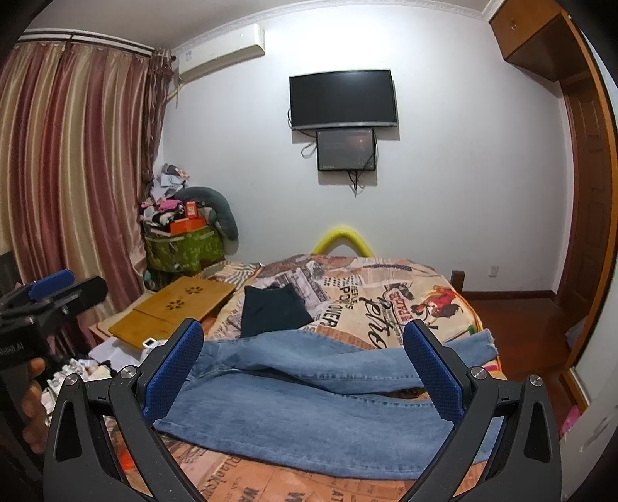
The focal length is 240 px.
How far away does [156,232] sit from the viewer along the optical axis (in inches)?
61.67

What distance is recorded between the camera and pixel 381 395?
358mm

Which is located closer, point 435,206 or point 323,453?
point 323,453

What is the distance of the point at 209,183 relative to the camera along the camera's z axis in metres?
1.854

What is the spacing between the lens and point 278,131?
1.585 m

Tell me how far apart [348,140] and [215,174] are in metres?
1.100

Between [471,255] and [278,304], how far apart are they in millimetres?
1549

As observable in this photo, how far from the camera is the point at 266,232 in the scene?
6.107 ft

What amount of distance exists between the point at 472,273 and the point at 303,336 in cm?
166.2

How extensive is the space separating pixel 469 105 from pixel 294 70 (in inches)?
51.63

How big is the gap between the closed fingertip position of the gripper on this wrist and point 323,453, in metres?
0.230

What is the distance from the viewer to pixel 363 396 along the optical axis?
357mm

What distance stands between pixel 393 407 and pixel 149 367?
1.290ft

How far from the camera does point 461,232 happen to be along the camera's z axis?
4.780 feet

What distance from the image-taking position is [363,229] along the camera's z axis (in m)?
1.655

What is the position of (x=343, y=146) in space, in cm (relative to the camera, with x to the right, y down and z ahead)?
(27.3, -72.1, 143.3)

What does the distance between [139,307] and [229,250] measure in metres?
1.232

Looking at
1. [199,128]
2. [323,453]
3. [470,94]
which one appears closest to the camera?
[323,453]

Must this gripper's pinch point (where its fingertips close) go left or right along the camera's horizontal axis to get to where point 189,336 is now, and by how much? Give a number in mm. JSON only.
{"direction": "left", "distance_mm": 51}

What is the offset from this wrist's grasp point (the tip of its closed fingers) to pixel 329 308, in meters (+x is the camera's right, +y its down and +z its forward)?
(0.075, 0.108, 0.523)

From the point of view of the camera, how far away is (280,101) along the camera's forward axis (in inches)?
59.07

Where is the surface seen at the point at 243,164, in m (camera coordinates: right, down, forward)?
(-0.457, -0.718, 1.732)

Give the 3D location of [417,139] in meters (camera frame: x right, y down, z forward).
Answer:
(0.783, -0.792, 1.345)

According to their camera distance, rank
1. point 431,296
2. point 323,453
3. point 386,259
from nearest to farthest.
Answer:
point 323,453
point 431,296
point 386,259

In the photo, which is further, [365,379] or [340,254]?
[340,254]

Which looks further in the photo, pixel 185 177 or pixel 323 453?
pixel 185 177

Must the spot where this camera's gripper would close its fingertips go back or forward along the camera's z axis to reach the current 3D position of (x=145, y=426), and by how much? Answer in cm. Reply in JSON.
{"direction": "back", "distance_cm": 8.7}
